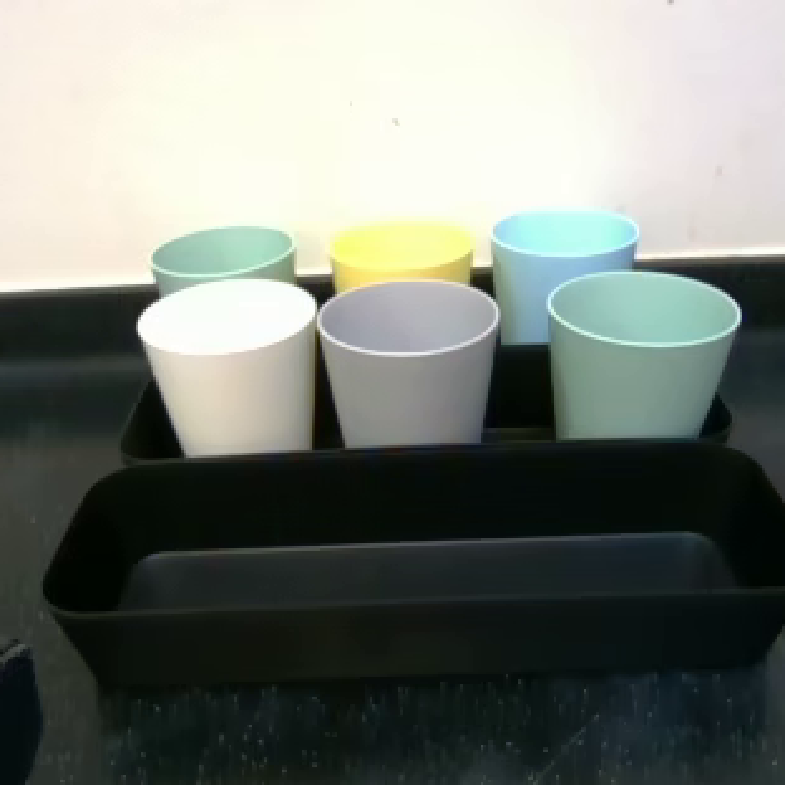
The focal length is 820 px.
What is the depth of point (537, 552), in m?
0.33
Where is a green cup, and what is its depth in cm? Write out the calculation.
Location: (632, 381)
Endpoints: (553, 356), (729, 353)
Size in the image = sqrt((729 - 553)**2 + (356 - 353)**2) = 176 px
True size ~ 6.7 cm
Distance = focal length * true size / size in the image = 820 * 6.7 / 176 = 31.2 cm
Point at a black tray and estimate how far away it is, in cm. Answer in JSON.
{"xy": [610, 554], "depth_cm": 33.0}
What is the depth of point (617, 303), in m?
0.36
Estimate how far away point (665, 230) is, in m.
0.46
